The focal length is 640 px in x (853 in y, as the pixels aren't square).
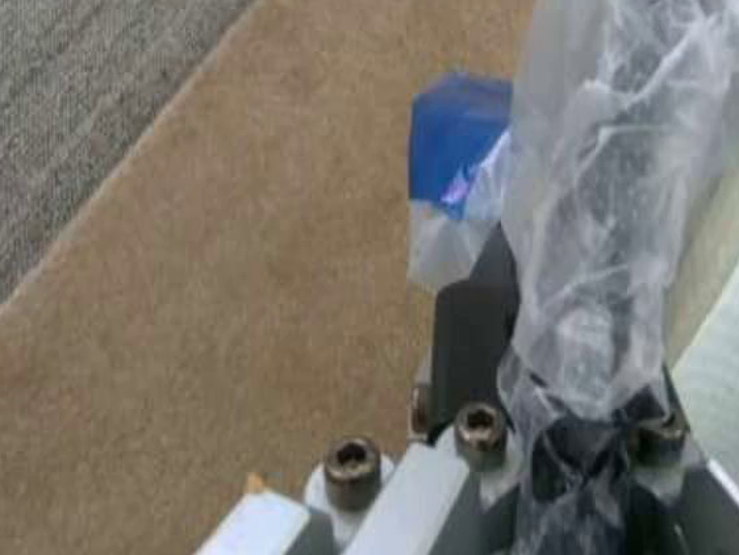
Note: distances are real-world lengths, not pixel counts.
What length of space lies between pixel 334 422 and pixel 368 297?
3.15 inches

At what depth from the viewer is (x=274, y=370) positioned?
479 millimetres

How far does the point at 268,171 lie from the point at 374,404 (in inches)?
6.73

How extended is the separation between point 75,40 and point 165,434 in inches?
10.80

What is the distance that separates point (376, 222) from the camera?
53.0 centimetres

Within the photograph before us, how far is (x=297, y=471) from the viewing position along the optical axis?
454 millimetres

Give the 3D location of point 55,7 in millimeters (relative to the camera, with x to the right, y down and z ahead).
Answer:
(-259, -171, 581)

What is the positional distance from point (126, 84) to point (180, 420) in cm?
22.6

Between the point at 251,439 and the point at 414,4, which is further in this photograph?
the point at 414,4

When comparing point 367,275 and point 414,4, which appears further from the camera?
point 414,4

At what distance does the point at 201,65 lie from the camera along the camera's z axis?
0.574 meters

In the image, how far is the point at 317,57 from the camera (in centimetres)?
58.8

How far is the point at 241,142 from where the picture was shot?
54.8 cm

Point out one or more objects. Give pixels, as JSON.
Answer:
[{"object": "crinkled clear plastic liner bag", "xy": [626, 155]}]

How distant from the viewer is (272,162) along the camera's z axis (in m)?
0.543

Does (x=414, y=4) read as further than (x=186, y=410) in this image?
Yes

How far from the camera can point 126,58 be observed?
0.569 m

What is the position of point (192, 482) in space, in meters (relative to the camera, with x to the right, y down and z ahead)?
(-0.114, 0.101, 0.447)
